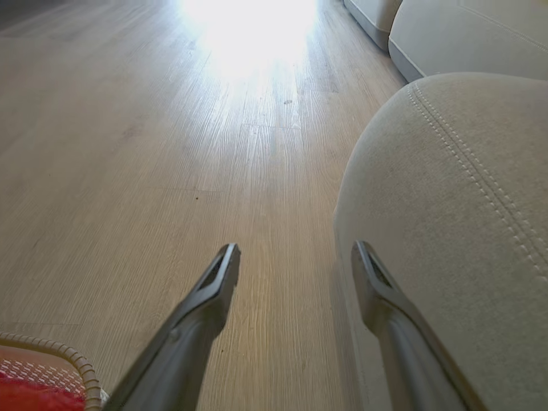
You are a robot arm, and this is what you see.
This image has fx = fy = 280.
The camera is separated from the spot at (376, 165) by 28.0 cm.
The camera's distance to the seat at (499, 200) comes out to 15.7 cm.
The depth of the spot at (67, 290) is 46.1 cm.
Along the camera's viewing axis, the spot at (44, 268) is 48.7 cm out.
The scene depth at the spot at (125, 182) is 64.3 cm.
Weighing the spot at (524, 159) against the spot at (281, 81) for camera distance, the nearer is the spot at (524, 159).
